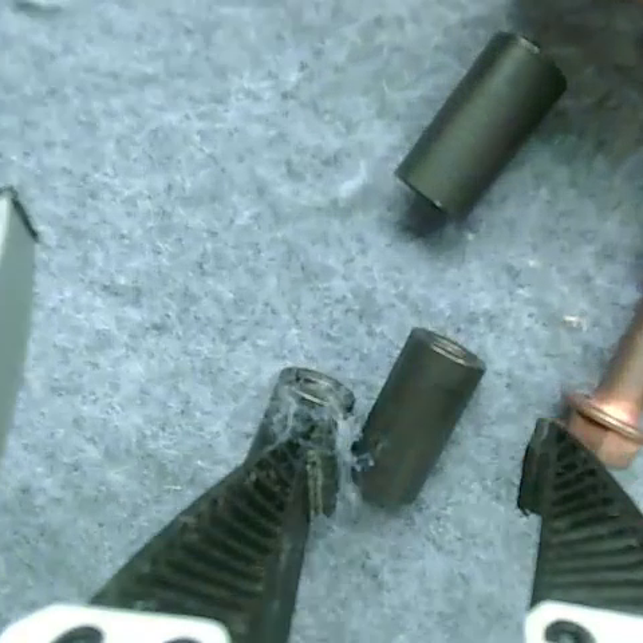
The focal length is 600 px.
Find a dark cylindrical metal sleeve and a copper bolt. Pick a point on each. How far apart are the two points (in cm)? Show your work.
Dark cylindrical metal sleeve: at (511, 87), depth ≈ 11.4 cm
Copper bolt: at (606, 415), depth ≈ 11.6 cm
Offset in the image plane ≈ 6.5 cm
Depth offset = 11.6 - 11.4 = 0.2 cm
Total distance = sqrt(offset in the image plane^2 + depth offset^2) = sqrt(6.5^2 + 0.2^2) = 6.5 cm
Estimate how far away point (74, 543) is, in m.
0.159
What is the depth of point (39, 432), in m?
0.158
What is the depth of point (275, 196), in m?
0.139
